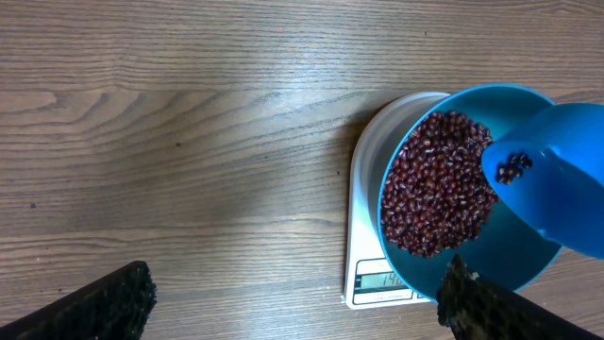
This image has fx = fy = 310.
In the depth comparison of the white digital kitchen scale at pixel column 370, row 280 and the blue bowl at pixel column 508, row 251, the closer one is the blue bowl.
